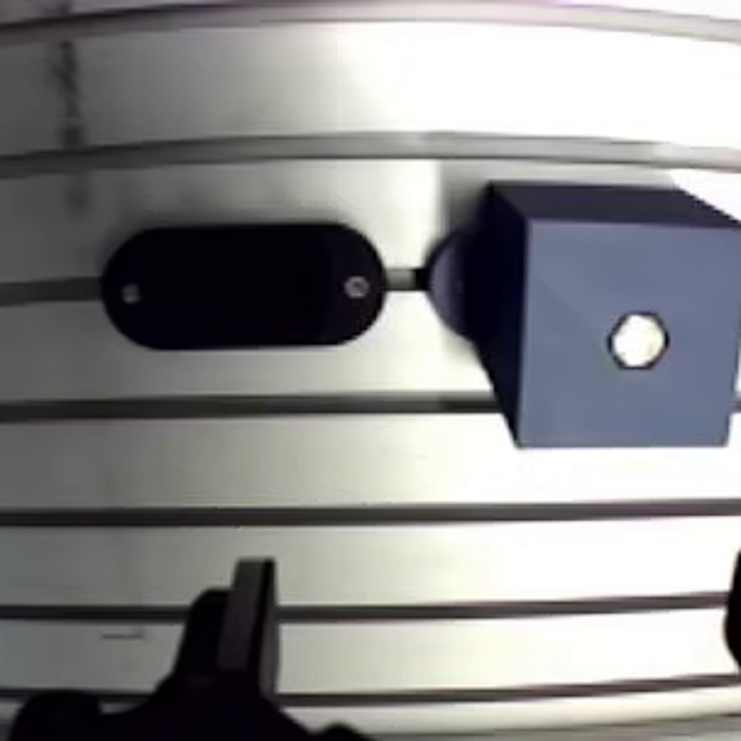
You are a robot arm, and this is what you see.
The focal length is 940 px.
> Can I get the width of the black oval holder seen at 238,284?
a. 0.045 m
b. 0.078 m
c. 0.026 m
a
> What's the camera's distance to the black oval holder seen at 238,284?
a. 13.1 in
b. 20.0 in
a
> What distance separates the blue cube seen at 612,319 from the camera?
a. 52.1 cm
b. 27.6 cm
b
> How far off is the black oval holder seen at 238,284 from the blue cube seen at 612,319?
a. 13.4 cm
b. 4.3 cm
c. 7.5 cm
a
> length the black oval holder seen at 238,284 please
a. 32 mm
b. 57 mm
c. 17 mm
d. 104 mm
d
